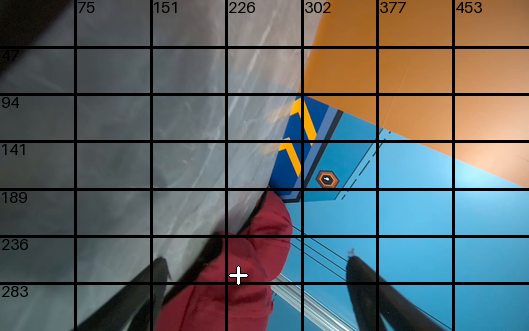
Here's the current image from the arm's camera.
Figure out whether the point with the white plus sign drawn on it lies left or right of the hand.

The answer is left.

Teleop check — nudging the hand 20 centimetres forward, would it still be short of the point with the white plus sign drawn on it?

No.

